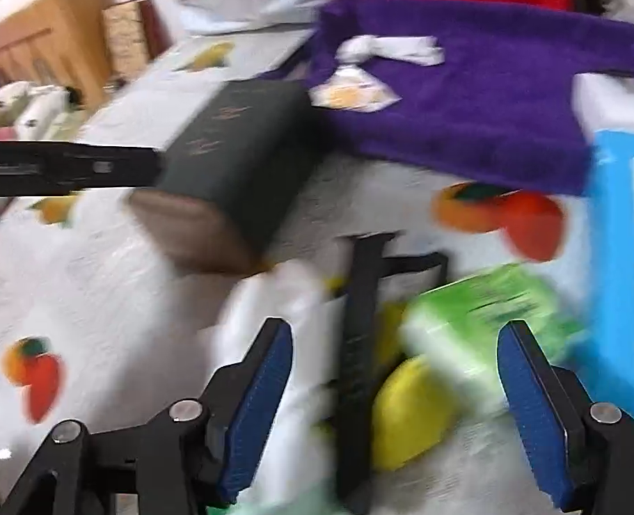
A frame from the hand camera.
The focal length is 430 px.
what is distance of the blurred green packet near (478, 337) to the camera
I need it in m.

Approximately 0.151 meters.

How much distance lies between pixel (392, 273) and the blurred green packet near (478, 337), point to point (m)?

Approximately 0.063 meters.

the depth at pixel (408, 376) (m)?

Pixel (408, 376) sits about 0.164 meters away.

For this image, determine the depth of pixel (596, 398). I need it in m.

Approximately 0.120 meters.

